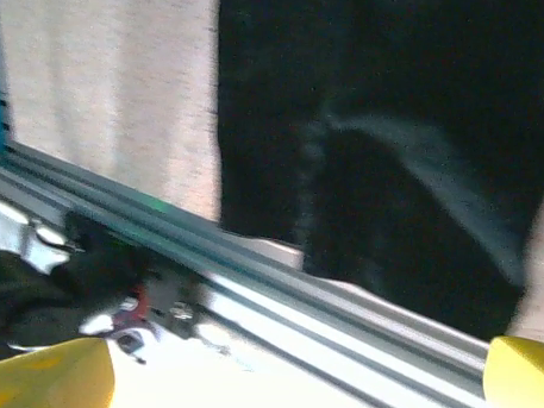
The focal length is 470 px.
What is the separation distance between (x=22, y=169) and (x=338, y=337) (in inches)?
17.77

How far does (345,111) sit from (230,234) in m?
0.130

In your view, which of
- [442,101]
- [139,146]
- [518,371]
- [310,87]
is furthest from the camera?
[139,146]

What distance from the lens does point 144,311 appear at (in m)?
0.453

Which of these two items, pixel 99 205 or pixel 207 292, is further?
pixel 99 205

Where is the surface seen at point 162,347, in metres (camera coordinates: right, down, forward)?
(-0.107, 0.142, 0.467)

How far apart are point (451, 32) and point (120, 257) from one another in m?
0.337

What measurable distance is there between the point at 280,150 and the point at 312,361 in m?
0.158

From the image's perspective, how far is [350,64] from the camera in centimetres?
25.7

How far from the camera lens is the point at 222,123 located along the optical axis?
32.9 centimetres

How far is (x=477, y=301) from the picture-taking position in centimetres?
24.7

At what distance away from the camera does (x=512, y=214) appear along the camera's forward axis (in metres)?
0.225

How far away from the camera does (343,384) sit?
1.095 ft

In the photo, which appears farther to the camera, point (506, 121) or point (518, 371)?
point (506, 121)

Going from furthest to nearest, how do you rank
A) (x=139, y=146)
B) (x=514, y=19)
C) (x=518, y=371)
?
(x=139, y=146) > (x=514, y=19) > (x=518, y=371)

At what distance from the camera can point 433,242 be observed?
0.255 m

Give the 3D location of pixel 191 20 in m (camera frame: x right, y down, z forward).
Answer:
(-0.057, -0.130, 0.327)

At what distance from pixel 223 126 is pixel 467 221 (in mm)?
176

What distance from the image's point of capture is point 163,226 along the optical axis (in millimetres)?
428

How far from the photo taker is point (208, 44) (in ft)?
1.058

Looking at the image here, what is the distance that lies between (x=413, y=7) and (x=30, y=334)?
1.114ft

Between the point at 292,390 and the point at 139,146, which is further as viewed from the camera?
the point at 139,146

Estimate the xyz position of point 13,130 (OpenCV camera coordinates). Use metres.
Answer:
(-0.295, -0.085, 0.538)
